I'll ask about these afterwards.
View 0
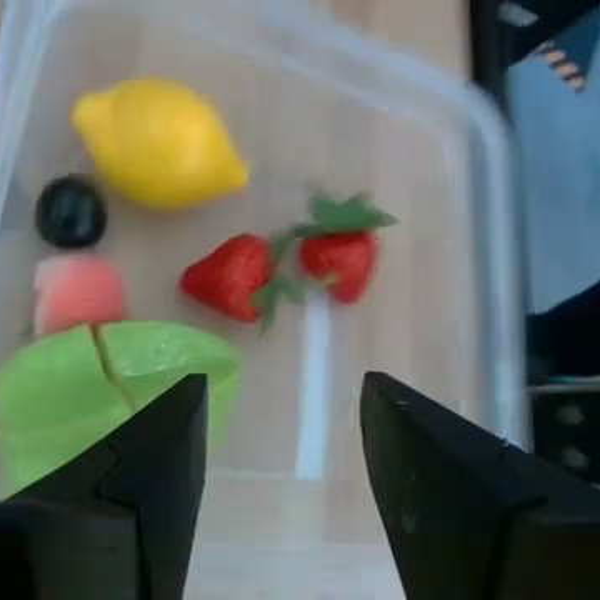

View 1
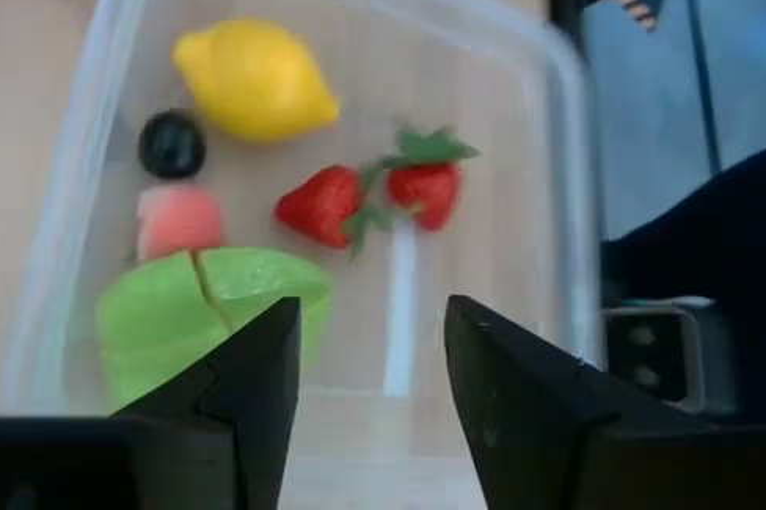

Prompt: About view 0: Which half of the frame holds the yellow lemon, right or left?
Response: left

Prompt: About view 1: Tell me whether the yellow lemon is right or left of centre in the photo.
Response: left

